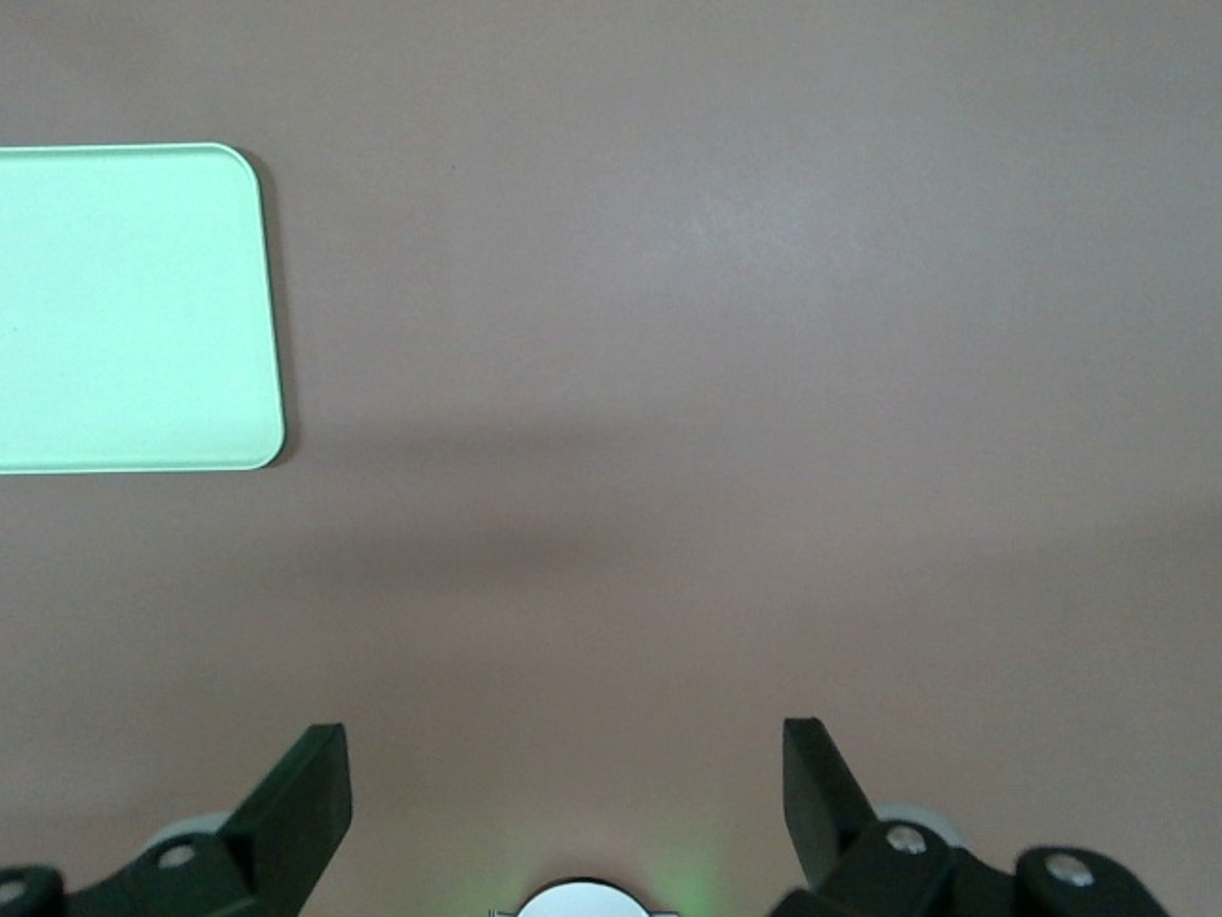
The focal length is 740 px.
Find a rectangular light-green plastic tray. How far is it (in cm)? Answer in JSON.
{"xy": [138, 335], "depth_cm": 62.2}
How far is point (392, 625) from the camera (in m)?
0.67
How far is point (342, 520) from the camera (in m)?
0.66
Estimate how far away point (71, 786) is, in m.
0.72
